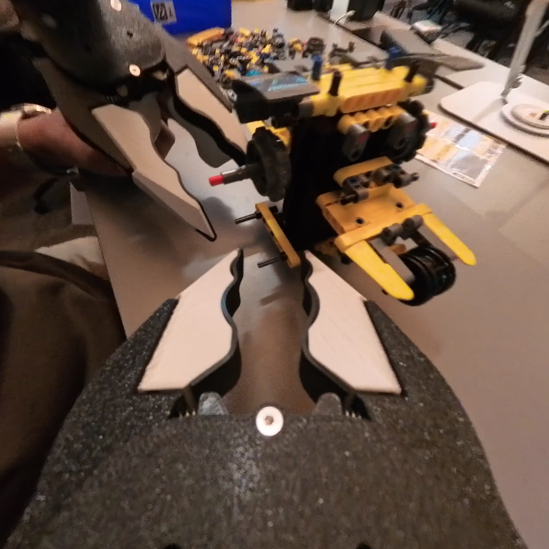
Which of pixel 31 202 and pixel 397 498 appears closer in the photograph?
pixel 397 498

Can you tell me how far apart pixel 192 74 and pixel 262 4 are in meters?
0.676

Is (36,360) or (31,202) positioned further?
(31,202)

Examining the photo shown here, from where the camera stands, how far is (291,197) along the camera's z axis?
0.521ft

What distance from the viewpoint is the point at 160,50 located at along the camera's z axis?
158 millimetres

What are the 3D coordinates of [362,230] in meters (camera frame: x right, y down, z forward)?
(0.050, -0.025, 0.131)

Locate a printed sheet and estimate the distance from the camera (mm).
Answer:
(460,154), 299 mm

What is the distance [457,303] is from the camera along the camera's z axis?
0.633ft

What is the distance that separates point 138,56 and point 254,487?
23.0 cm

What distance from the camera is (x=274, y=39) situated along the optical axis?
456 millimetres

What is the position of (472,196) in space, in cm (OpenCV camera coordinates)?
(22.4, -8.9, 26.1)

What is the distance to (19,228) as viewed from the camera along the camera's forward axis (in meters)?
1.065

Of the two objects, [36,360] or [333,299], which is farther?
[36,360]

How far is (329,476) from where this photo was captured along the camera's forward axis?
44 mm

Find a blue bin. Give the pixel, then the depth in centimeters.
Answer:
(190, 12), 44.3 centimeters

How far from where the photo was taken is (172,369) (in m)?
0.067

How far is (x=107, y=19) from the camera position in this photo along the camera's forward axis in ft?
0.476

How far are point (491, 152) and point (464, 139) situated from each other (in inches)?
1.46

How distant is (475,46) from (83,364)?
286.7cm
